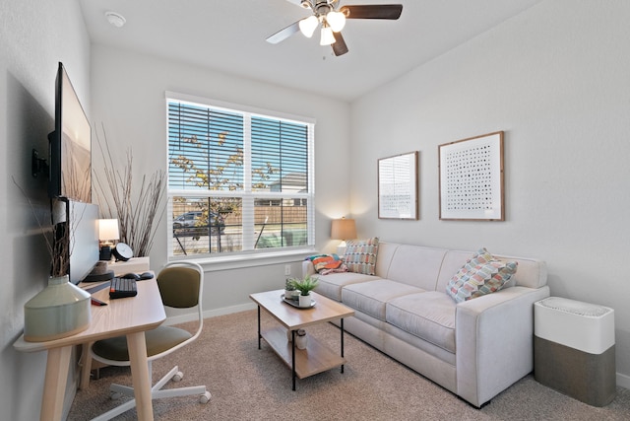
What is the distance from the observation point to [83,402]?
1818 millimetres

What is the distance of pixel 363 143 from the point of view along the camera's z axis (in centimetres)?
415

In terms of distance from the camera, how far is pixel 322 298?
2.42m

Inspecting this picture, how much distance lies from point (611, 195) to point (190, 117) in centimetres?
382

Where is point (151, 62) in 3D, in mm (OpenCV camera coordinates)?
(-1731, -1559, 3033)

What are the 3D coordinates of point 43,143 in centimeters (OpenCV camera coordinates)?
(-139, -34, 147)

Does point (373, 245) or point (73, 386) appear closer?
point (73, 386)

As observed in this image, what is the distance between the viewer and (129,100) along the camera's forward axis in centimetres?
294

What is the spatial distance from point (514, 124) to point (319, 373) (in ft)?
8.45

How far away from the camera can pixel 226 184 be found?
3502 millimetres

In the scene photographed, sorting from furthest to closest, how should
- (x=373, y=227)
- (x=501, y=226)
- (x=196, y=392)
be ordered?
(x=373, y=227) → (x=501, y=226) → (x=196, y=392)

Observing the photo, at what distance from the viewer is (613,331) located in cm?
184

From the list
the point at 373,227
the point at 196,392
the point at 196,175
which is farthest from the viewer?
the point at 373,227

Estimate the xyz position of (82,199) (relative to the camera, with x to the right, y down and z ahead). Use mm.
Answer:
(-1398, -65, 1725)

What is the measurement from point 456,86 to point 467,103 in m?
0.24

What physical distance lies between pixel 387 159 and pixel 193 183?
2406mm

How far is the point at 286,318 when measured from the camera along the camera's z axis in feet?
6.54

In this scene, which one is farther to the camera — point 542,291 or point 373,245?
point 373,245

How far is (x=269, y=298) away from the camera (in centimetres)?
245

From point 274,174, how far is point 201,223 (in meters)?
1.12

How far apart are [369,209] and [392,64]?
182cm

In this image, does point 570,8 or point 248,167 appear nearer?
point 570,8

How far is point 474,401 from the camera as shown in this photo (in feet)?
5.64
